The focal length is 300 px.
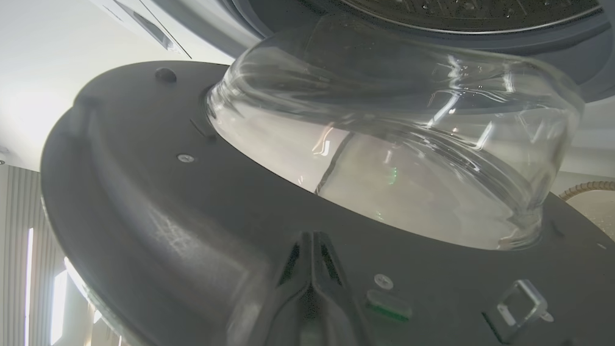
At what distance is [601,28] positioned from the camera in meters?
0.284

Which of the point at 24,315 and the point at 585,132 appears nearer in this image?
the point at 585,132

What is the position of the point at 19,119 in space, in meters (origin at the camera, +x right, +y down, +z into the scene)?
(-1.278, -0.239, 1.310)

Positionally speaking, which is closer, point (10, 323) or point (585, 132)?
point (585, 132)

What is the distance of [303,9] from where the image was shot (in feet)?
1.059

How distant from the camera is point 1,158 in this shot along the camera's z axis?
5.132ft

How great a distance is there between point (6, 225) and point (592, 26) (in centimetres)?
251.6

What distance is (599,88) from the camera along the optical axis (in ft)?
0.862

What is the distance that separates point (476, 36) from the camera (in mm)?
370

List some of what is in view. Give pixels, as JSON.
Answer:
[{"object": "glass bowl", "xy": [400, 155]}]

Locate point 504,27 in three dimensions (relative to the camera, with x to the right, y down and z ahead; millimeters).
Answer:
(221, -162, 358)

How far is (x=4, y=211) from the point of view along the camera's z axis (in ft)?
5.435

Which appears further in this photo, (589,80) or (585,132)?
(585,132)

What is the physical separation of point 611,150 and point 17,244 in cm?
261.3

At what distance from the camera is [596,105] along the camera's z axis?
282mm

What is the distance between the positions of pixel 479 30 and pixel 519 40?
0.146 feet

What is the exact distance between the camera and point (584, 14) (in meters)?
0.305

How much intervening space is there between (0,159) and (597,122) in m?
2.325
